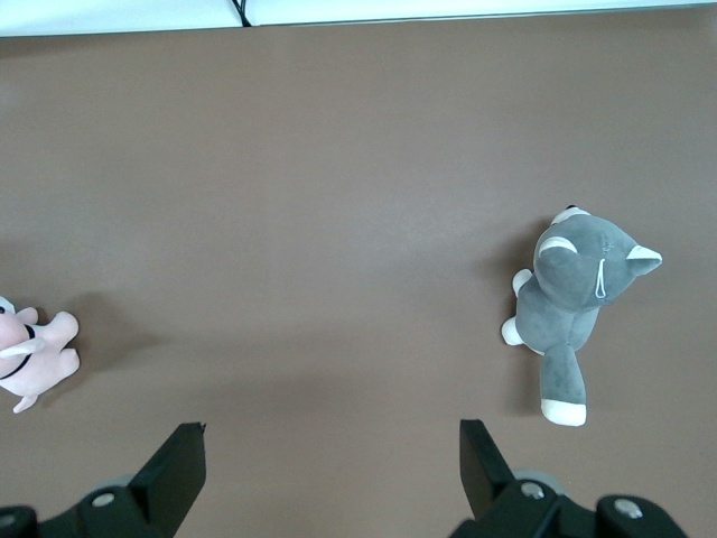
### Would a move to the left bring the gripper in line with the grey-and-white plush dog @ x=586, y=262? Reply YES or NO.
NO

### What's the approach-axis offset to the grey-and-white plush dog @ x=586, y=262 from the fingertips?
Approx. 329 millimeters.

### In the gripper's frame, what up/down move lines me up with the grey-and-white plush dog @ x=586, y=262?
Up 31 millimeters.

